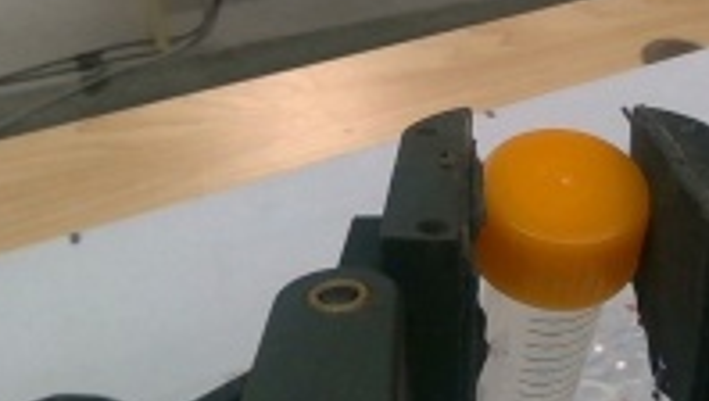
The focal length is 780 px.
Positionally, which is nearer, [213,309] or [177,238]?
[213,309]

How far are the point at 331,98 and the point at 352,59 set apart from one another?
39mm

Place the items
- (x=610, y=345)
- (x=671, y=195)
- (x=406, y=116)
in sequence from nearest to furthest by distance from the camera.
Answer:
1. (x=671, y=195)
2. (x=610, y=345)
3. (x=406, y=116)

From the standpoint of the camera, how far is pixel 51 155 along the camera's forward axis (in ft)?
1.357

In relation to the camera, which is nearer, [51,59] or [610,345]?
[610,345]

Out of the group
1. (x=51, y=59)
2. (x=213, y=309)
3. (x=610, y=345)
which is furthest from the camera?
(x=51, y=59)

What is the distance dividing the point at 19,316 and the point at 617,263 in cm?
27.8

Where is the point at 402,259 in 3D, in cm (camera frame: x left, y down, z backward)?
(-0.5, 0.6, -7.8)

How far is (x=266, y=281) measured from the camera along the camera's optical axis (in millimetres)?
325

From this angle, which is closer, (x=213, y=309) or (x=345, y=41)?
(x=213, y=309)

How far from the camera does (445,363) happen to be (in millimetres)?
80

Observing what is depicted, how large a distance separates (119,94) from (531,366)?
1.533 meters

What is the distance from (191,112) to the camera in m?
0.434

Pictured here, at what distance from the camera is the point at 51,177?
15.84 inches

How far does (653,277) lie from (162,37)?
5.410ft

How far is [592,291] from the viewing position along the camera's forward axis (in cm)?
9.4

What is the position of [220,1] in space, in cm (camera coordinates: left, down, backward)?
(28.9, -44.1, -176.5)

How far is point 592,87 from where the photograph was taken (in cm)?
40.6

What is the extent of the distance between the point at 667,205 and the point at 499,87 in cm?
36.4

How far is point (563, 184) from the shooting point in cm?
9.4

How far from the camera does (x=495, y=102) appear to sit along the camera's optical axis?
434mm

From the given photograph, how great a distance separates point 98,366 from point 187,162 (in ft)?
0.430

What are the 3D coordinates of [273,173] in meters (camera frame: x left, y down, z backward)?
(0.038, -0.014, -0.397)
